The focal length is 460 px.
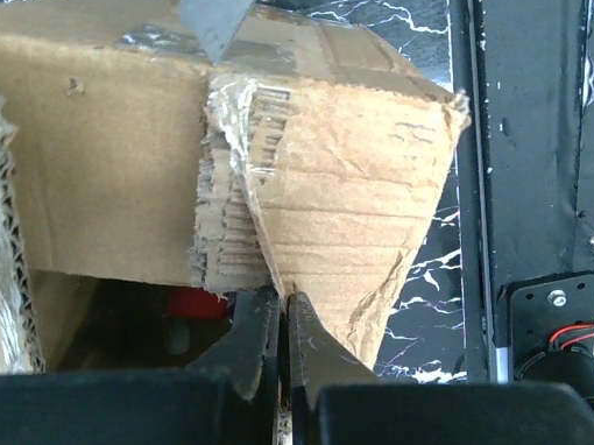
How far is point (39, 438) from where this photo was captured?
1.29 inches

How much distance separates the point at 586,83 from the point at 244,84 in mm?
268

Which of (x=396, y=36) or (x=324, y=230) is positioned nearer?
(x=324, y=230)

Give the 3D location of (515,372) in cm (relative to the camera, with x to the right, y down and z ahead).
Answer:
(19.7, 13.5, 40.2)

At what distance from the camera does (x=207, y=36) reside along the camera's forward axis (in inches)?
4.79

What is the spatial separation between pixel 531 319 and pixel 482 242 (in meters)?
0.09

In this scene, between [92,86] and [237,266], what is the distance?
65 millimetres

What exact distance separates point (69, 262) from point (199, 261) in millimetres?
43

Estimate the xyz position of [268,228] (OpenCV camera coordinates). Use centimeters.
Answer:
(-0.9, 0.2, 13.6)

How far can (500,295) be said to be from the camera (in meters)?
0.37

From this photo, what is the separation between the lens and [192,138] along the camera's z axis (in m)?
0.13

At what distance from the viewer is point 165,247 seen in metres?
0.15

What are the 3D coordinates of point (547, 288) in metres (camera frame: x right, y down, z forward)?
(0.201, 0.053, 0.361)

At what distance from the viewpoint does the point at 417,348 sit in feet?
1.34

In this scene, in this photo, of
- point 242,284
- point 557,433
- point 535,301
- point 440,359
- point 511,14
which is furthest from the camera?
point 440,359

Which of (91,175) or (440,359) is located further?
(440,359)

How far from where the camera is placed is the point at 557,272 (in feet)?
1.19

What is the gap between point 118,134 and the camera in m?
0.13

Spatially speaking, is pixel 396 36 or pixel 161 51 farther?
pixel 396 36

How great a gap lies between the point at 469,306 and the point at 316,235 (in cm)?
29.1

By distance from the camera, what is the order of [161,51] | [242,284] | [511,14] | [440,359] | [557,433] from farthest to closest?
[440,359] → [511,14] → [242,284] → [161,51] → [557,433]

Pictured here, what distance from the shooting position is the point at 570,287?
1.183ft

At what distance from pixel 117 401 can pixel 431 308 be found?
0.38 metres
